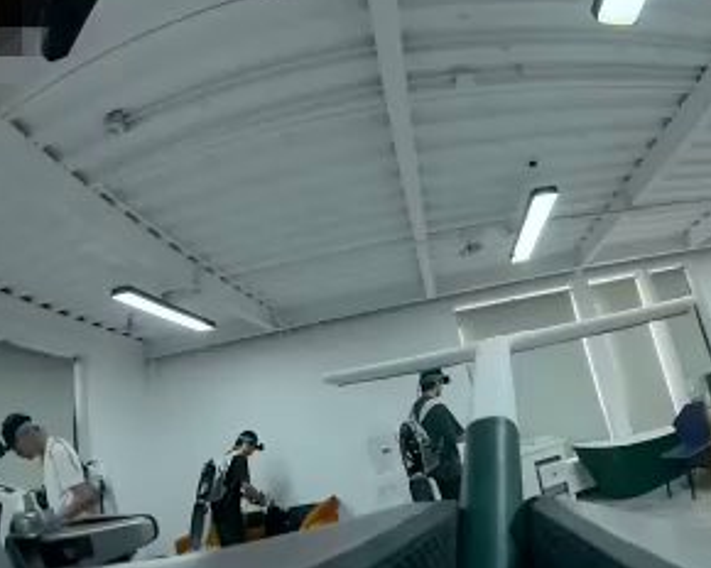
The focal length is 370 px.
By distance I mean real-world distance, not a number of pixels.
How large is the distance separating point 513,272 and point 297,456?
3256 millimetres

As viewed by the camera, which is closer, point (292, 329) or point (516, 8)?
point (516, 8)

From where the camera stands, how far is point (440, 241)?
10.947 feet

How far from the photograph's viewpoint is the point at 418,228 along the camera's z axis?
2.789 meters

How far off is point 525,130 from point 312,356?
133.24 inches

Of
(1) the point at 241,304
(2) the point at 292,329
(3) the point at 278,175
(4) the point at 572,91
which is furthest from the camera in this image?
(2) the point at 292,329

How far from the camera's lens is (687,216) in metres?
3.161

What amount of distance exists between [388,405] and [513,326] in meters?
1.752

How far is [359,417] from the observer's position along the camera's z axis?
4.116 meters

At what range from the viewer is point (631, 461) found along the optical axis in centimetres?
262.7

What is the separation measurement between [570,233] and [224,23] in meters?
3.487

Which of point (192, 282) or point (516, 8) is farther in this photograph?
point (192, 282)

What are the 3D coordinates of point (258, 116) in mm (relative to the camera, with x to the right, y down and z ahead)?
(-521, -839, 1918)

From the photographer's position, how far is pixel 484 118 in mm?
1994

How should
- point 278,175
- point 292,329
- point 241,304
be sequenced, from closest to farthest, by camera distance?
point 278,175
point 241,304
point 292,329

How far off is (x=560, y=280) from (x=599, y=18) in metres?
3.665

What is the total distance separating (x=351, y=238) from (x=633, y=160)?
7.891 ft

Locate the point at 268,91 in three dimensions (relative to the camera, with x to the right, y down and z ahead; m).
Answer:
(-0.453, -0.905, 1.781)

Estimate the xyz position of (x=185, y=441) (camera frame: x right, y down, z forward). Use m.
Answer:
(-2.172, 1.837, 4.472)

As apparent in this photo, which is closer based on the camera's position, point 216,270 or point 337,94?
point 337,94

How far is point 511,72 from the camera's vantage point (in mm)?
1678

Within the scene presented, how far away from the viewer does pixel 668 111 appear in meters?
1.776

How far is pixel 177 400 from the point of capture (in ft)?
15.351
